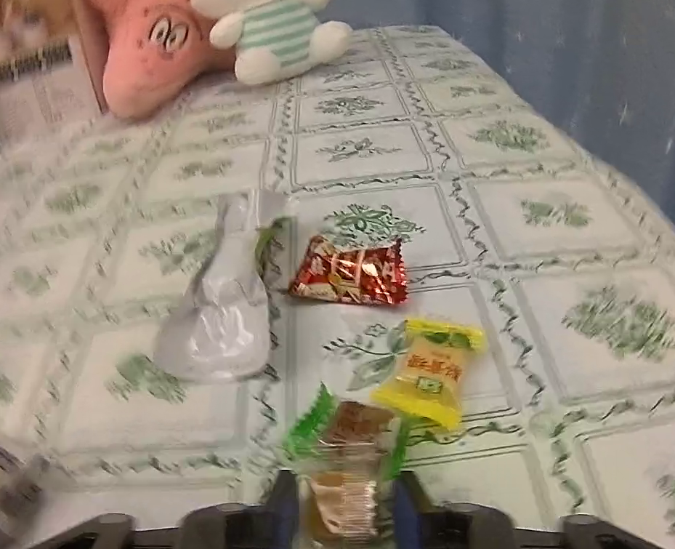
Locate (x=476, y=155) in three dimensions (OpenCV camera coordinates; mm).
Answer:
(86, -76, 330)

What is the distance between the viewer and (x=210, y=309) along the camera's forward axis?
0.221m

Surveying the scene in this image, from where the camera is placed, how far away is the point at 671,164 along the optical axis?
684mm

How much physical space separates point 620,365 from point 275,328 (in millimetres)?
144

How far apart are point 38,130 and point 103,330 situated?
0.383 metres

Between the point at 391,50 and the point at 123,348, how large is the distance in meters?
0.438

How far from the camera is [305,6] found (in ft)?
1.517

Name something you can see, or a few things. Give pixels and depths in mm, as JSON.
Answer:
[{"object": "red candy", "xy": [350, 281], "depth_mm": 235}, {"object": "yellow candy", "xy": [430, 372], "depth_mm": 188}, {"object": "green-wrapped snack", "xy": [363, 426], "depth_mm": 171}, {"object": "silver pouch", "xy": [219, 325], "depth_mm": 215}]

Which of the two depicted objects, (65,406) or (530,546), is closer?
(530,546)

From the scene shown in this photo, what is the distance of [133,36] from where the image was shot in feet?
1.519

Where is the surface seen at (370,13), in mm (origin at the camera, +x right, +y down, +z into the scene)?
(40, -333, 633)

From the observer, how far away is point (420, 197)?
0.299 m

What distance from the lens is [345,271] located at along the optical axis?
0.775ft

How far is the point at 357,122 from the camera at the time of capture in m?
0.386

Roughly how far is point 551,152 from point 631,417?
0.204 metres

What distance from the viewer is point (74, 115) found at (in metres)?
0.503

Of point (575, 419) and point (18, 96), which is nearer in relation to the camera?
point (575, 419)

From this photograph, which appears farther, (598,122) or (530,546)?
(598,122)
